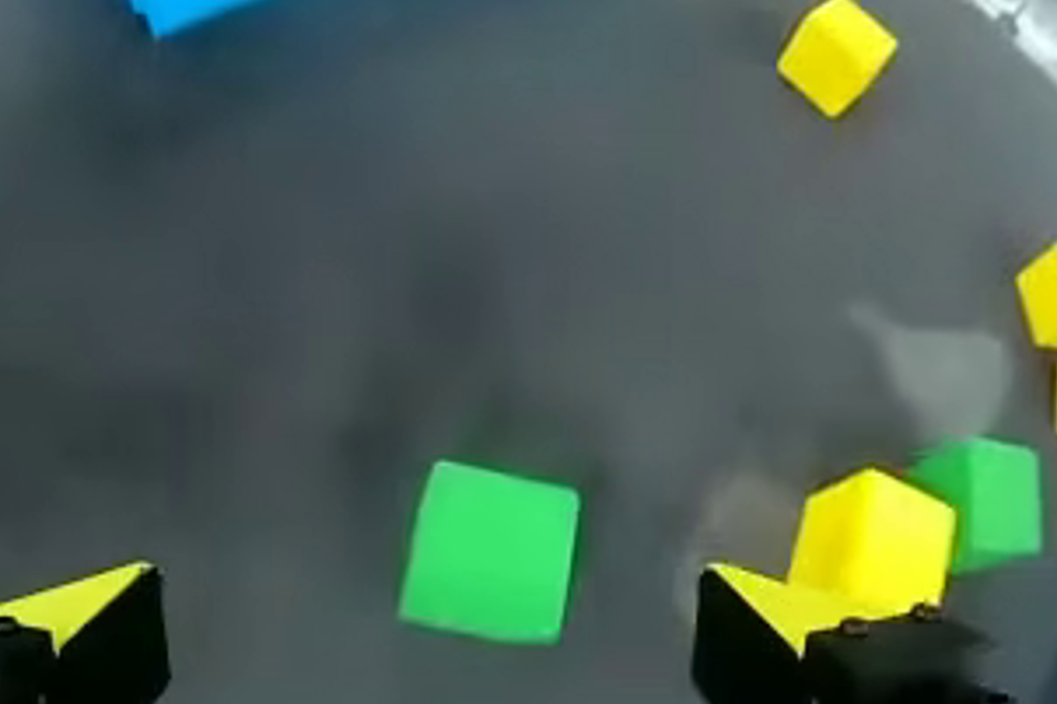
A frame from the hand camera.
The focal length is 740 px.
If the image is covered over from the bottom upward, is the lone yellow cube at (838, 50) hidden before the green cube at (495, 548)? no
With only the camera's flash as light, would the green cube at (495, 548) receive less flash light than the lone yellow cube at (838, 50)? no
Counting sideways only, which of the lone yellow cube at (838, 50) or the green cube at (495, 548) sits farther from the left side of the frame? the lone yellow cube
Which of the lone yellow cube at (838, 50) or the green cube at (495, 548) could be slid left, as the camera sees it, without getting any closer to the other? the green cube
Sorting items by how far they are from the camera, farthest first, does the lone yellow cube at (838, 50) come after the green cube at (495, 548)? no
